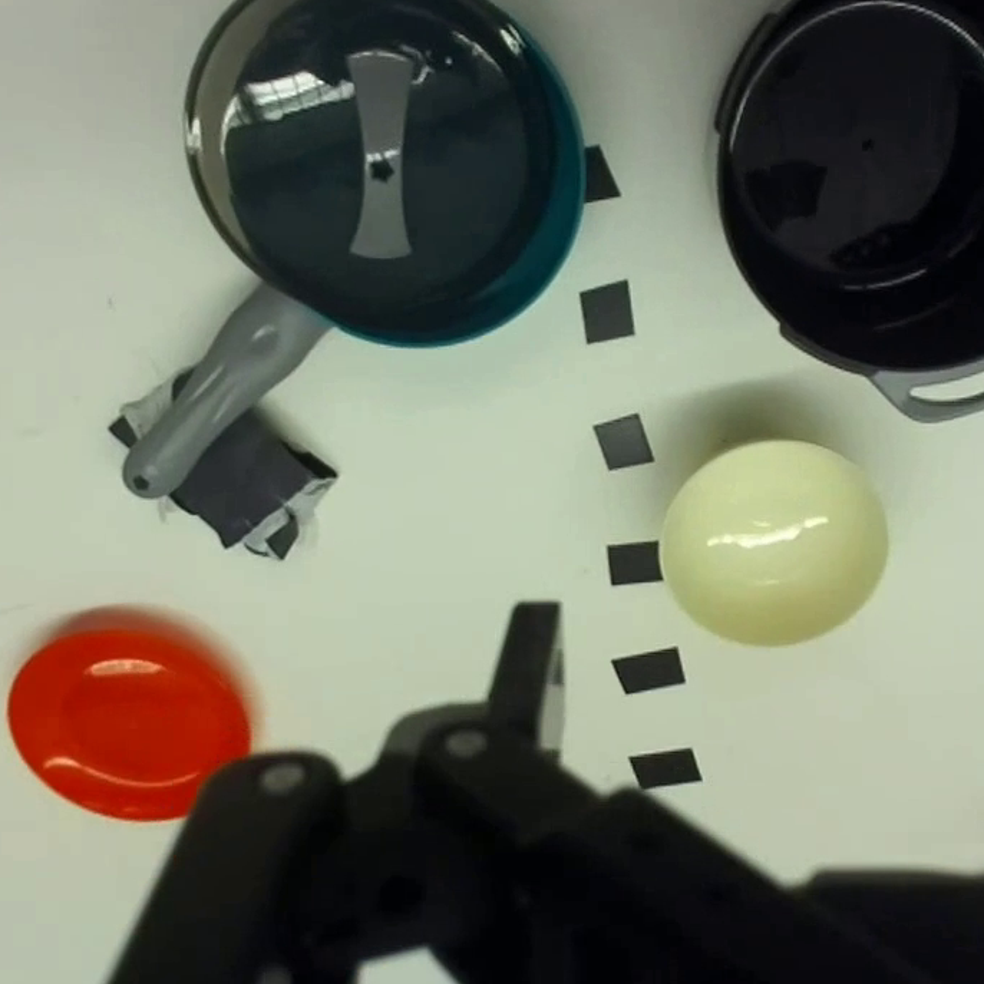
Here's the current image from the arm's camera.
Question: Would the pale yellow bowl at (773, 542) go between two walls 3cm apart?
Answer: No.

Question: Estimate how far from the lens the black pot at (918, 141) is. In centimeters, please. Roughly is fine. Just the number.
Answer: 35

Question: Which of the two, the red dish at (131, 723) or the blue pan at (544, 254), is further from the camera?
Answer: red dish

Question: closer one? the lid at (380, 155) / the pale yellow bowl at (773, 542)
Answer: lid

